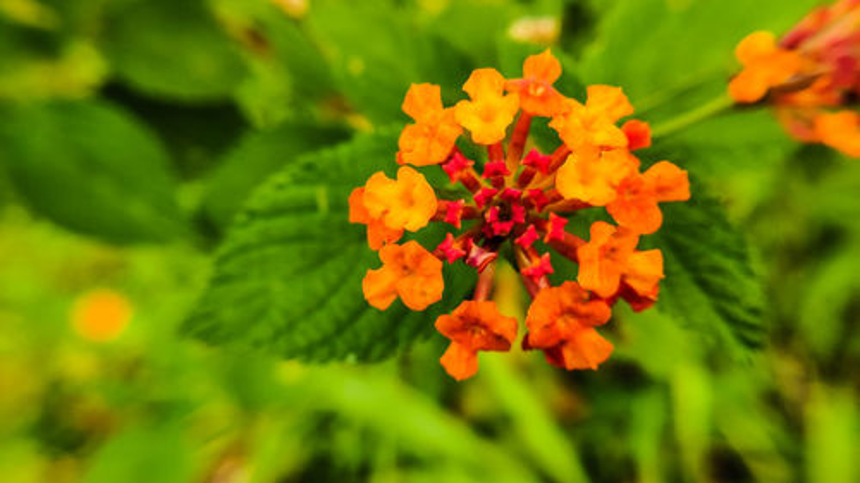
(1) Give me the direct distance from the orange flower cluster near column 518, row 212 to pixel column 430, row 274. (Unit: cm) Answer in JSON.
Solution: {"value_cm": 1}
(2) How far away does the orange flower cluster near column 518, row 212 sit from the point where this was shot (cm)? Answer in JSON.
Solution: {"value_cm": 8}
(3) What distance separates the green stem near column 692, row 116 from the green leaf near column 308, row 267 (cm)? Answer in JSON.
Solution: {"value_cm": 5}
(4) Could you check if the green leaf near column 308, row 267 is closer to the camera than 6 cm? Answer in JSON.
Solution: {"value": false}
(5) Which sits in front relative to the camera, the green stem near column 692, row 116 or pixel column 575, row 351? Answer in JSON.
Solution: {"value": "pixel column 575, row 351"}
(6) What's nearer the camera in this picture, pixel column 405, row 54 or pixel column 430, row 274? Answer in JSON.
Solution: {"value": "pixel column 430, row 274"}
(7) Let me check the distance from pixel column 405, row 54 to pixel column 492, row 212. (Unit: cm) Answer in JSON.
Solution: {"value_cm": 3}
